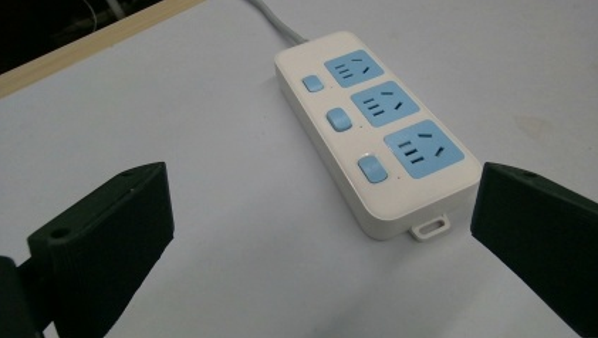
Operator: Estimate the camera's range to the power strip near (375, 132). Reply in plain English.
Robot: Roughly 7.4 inches from the viewpoint.
Operator: Need to know if the spot at (412, 166) is further from the camera than the spot at (568, 95).
Robot: No
Operator: Tell me how far into the scene the spot at (280, 193) sits, measured from the camera. Reply in plain English.
Robot: The camera is 8.1 inches from the spot at (280, 193).
Operator: Work out how far the spot at (112, 287) is from the camera's viewpoint. Reply in plain English.
Robot: Around 2.6 inches.
Operator: Out of the spot at (459, 70) and the spot at (74, 217), which is closer in? Reply in plain English.
Robot: The nearer one is the spot at (74, 217).
Operator: distance the spot at (74, 217) and the spot at (412, 166)
Reply in plain English.
Robot: I get 6.1 inches.
Operator: Give me the range from the camera to the spot at (246, 19). Reply in plain English.
Robot: 13.1 inches.
